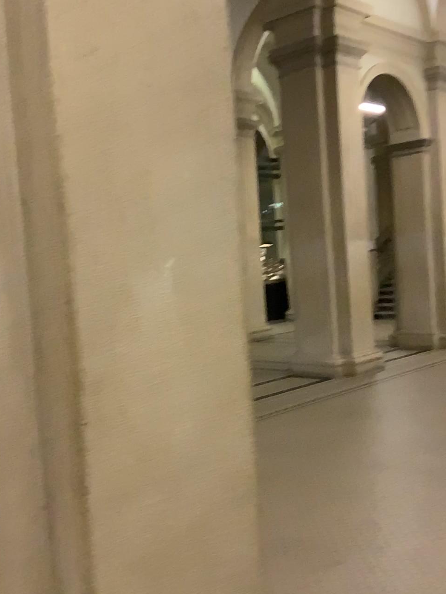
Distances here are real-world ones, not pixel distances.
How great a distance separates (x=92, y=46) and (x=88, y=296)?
1.70 ft

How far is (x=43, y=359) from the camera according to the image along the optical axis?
157 centimetres

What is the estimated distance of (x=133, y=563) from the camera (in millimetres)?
1592

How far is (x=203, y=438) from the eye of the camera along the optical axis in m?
1.76

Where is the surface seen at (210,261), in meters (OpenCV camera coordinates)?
(-0.03, -0.08, 1.77)

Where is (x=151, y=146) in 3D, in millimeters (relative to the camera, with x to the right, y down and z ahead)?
(-159, -333, 1637)

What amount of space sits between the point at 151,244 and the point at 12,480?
1.90 feet

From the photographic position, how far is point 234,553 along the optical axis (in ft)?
5.98

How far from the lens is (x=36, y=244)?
155 cm

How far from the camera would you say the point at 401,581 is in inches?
135

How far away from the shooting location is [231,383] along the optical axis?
1.83m

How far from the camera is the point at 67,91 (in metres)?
1.47

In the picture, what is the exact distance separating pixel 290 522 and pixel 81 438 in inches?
116

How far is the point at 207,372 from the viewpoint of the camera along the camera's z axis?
1768 millimetres

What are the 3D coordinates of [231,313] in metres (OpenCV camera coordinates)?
(0.02, 0.04, 1.84)
